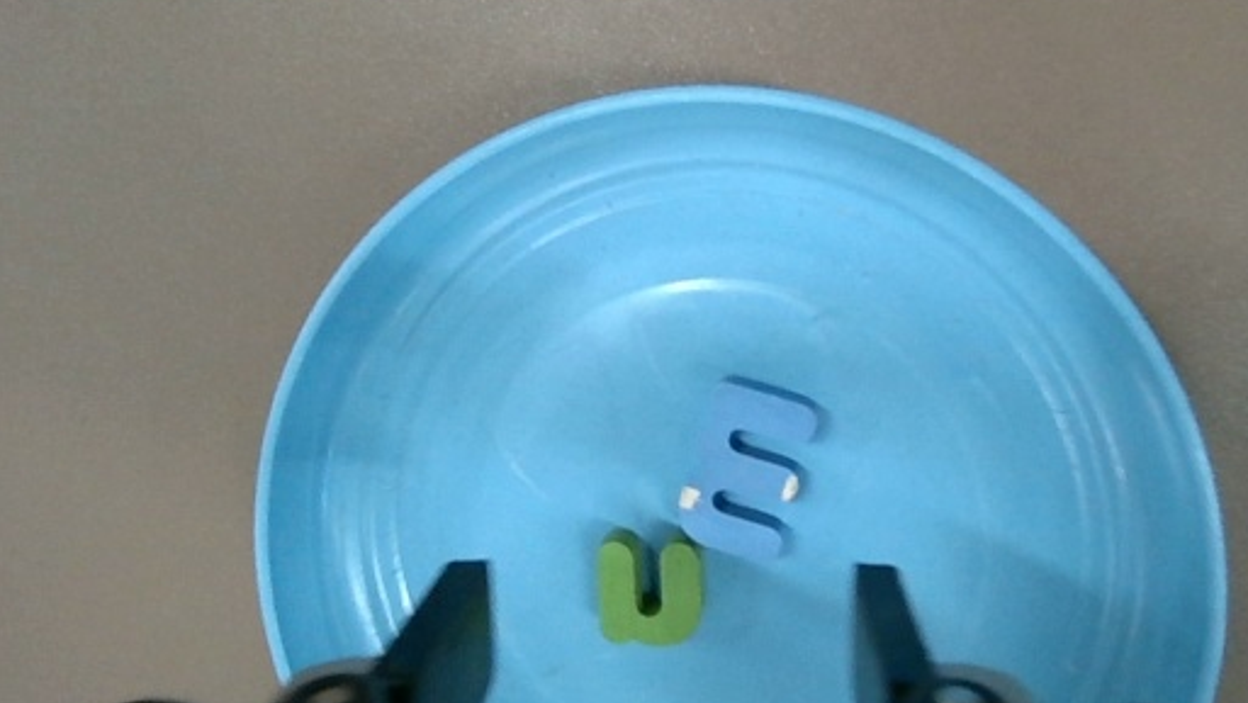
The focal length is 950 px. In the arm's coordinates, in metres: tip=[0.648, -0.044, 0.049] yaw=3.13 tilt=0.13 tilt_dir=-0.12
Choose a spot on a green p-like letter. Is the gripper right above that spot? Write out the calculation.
Green p-like letter: at (658, 616)
Where the gripper would land: (705, 553)
Offset right in the picture: about -0.011 m
Offset up in the picture: about -0.015 m
Picture right, in the arm's axes = (cos(yaw), sin(yaw)) = (cos(3.13), sin(3.13)) = (-1.000, 0.012)
Picture up, in the arm's axes = (-sin(yaw), cos(yaw)) = (-0.012, -1.000)
Move = offset right * picture right + offset up * picture up = -0.011 * (-1.000, 0.012) + (-0.015) * (-0.012, -1.000) = (0.011, 0.015) m
New position = tip + move = (0.648, -0.044) + (0.011, 0.015) = (0.659, -0.029) m
Length of the move = sqrt(0.011^2 + 0.015^2) = 0.019 m
Lined up (within 0.02 m)? 0.019 < 0.02, so yes
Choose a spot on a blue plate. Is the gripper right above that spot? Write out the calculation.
Blue plate: at (502, 378)
Where the gripper would land: (705, 553)
Offset right in the picture: about -0.045 m
Offset up in the picture: about 0.038 m
Picture right, in the arm's axes = (cos(yaw), sin(yaw)) = (cos(3.13), sin(3.13)) = (-1.000, 0.012)
Picture up, in the arm's axes = (-sin(yaw), cos(yaw)) = (-0.012, -1.000)
Move = offset right * picture right + offset up * picture up = -0.045 * (-1.000, 0.012) + 0.038 * (-0.012, -1.000) = (0.045, -0.039) m
New position = tip + move = (0.648, -0.044) + (0.045, -0.039) = (0.693, -0.083) m
Length of the move = sqrt(0.045^2 + (-0.039)^2) = 0.060 m
Lined up (within 0.02 m)? 0.060 >= 0.02, so no
